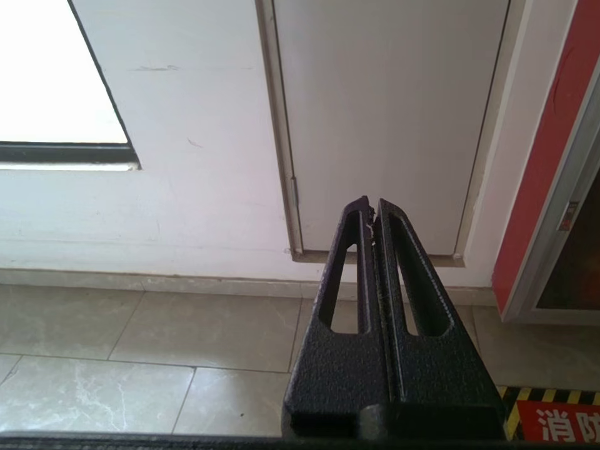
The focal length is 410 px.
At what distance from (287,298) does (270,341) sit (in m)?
0.181

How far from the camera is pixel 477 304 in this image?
1351 mm

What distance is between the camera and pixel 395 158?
1094 mm

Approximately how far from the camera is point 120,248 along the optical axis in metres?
1.467

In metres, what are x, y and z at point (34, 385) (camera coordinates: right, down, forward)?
(-0.831, 0.507, 1.349)

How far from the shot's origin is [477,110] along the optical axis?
3.182ft

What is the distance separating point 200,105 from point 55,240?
32.54 inches

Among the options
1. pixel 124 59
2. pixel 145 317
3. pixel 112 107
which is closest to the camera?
pixel 124 59

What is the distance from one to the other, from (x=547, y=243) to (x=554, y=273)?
0.119m

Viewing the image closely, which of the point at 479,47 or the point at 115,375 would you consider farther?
the point at 115,375

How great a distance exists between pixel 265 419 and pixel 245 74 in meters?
0.931

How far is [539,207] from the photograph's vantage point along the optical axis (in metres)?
0.906

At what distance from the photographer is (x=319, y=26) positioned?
910 millimetres

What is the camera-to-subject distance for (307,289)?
1444 millimetres

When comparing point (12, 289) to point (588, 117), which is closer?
point (588, 117)

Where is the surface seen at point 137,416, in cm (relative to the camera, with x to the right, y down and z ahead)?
(-47.1, 56.1, 122.8)

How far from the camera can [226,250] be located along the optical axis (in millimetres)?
1389

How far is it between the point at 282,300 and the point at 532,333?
84.4 cm

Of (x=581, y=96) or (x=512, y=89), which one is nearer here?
(x=581, y=96)

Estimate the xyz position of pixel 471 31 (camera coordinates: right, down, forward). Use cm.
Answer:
(37.4, -42.2, 86.2)

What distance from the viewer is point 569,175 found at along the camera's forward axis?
0.808 metres

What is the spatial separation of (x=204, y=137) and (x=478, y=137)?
0.716 m

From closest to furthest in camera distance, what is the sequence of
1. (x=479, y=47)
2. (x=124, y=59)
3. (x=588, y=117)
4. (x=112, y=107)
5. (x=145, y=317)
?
(x=588, y=117) → (x=479, y=47) → (x=124, y=59) → (x=112, y=107) → (x=145, y=317)
